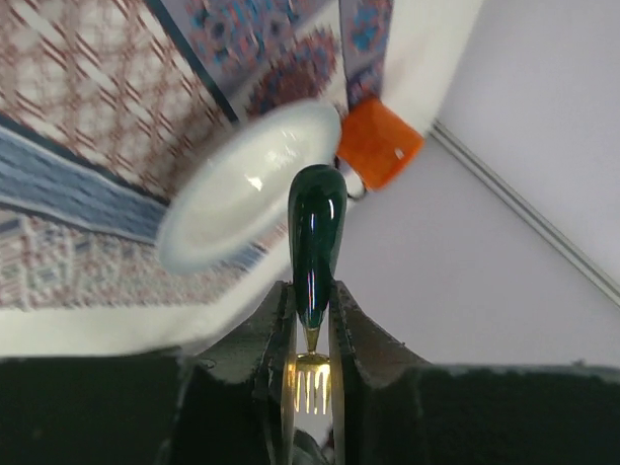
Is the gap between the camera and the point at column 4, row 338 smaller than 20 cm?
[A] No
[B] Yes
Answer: [A]
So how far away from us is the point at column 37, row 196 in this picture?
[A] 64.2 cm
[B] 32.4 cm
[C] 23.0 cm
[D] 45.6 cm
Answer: [C]
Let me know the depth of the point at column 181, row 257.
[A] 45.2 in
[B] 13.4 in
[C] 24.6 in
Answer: [B]
